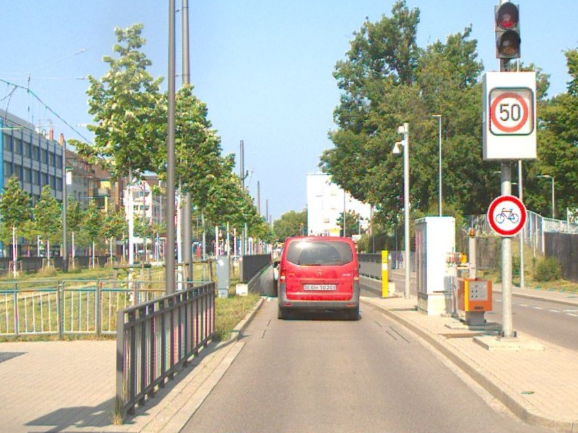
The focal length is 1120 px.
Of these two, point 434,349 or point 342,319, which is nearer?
point 434,349

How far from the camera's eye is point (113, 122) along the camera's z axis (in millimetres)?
21610

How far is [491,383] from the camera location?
12585mm

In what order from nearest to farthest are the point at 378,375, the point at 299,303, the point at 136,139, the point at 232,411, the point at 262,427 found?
the point at 262,427, the point at 232,411, the point at 378,375, the point at 136,139, the point at 299,303

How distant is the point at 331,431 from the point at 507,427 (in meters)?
1.60

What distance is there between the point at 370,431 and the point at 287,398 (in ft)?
7.59

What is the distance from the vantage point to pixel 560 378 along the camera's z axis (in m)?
12.5

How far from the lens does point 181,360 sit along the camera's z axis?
13.7 meters

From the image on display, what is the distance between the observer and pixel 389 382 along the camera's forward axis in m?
13.1

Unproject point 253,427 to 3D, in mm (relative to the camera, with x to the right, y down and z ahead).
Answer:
(-302, 1739, 9658)

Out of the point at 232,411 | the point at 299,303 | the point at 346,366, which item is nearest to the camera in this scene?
the point at 232,411

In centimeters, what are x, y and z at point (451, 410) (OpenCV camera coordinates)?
(159, 181, 1087)

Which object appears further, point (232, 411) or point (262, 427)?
point (232, 411)

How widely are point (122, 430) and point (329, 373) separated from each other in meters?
5.11

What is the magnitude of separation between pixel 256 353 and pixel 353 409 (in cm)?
590

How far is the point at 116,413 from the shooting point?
9.70 meters

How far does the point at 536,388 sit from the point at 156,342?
401 centimetres

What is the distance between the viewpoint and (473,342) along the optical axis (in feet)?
56.6

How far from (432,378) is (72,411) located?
15.9 ft

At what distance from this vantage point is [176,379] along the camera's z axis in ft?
42.9

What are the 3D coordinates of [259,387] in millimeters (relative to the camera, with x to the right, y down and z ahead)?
(-336, 1832, 12529)

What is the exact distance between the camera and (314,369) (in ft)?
47.6
